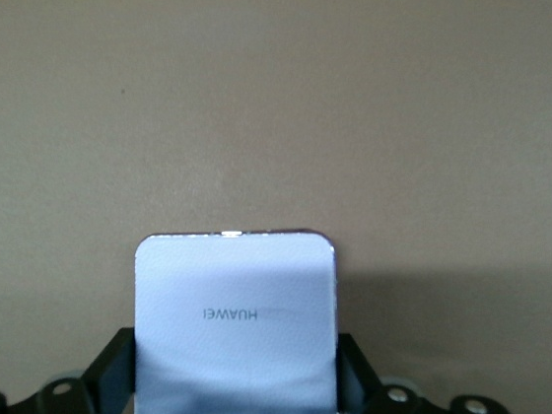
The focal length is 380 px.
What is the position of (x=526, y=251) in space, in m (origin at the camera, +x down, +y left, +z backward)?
(0.017, -0.097, -0.149)

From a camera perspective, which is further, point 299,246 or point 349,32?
point 349,32

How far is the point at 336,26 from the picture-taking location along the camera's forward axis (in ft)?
0.532

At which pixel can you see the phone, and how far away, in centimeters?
(236, 333), 13.5 centimeters

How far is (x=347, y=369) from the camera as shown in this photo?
0.127 m

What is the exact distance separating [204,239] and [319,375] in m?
0.063

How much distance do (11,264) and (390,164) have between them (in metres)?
0.165

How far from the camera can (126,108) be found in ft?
0.535

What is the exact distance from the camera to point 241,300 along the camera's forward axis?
136 mm

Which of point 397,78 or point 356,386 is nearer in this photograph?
point 356,386

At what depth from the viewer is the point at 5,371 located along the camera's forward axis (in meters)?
0.154

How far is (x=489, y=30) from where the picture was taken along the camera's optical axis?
159 millimetres

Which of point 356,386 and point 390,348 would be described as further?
point 390,348

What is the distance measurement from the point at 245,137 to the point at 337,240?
2.22 inches

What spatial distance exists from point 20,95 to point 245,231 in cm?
12.0

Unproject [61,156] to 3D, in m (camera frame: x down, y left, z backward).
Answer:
(-0.022, 0.093, -0.162)

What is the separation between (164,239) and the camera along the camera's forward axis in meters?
0.140

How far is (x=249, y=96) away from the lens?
16.1 cm
